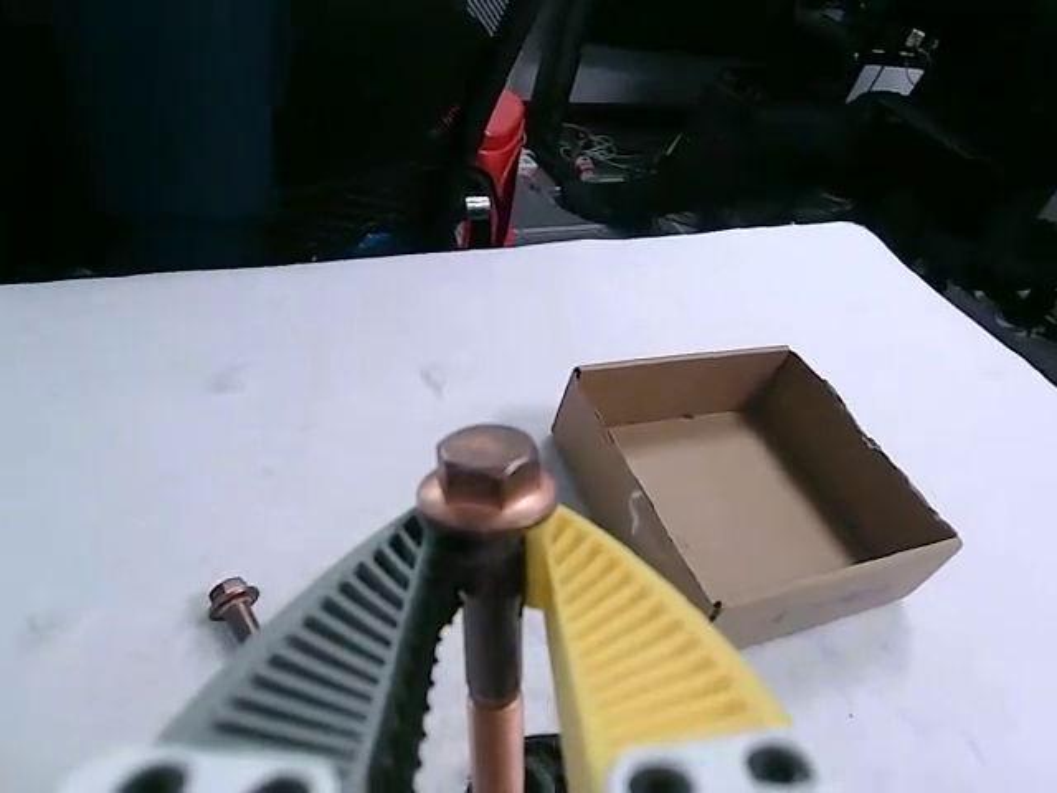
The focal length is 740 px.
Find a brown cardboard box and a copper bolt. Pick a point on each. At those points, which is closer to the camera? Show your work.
Brown cardboard box: at (724, 463), depth ≈ 44.3 cm
Copper bolt: at (233, 598), depth ≈ 30.2 cm
Depths: 30.2 < 44.3
Answer: copper bolt
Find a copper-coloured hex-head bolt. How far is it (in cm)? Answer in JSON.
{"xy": [489, 486], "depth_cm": 11.3}
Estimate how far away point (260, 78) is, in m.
0.447
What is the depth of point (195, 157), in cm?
44.2
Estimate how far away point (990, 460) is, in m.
0.504
